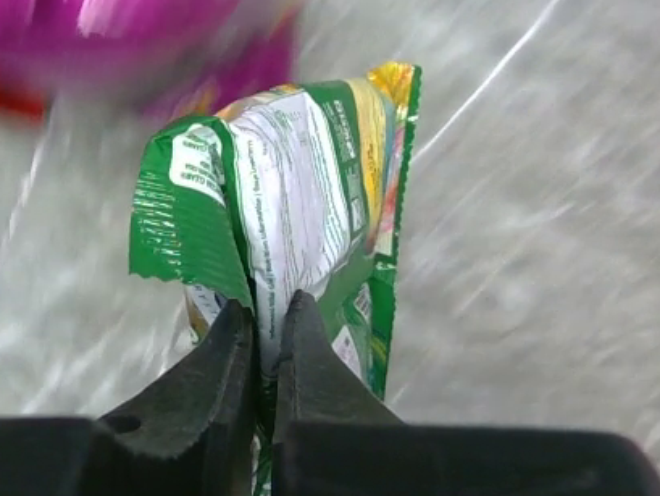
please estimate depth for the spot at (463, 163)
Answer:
32.2cm.
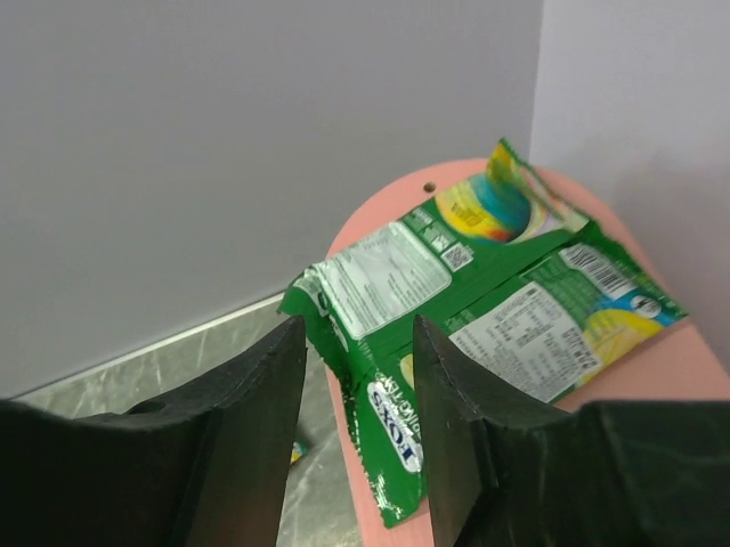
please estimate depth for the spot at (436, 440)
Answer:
8.9cm.
